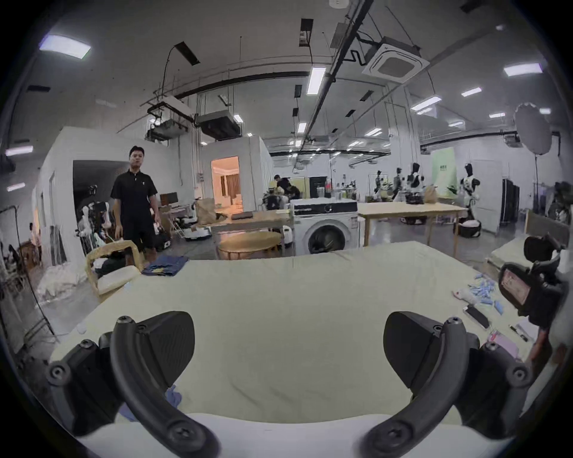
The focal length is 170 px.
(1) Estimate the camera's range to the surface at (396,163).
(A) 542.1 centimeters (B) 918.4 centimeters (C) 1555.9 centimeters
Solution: (A)
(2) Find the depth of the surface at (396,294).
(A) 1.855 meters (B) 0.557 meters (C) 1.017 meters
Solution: (B)
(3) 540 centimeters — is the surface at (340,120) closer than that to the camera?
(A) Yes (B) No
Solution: (B)
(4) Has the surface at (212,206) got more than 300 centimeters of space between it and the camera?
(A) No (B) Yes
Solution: (A)
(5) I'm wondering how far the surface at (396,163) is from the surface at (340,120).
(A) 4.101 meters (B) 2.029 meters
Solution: (A)
